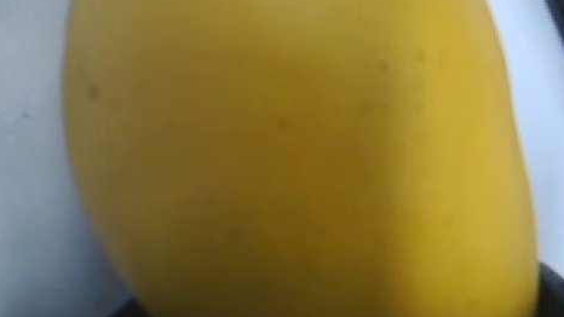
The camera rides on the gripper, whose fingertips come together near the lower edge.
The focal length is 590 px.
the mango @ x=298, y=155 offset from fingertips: 0.01 m left, 0.05 m up, 0.04 m back
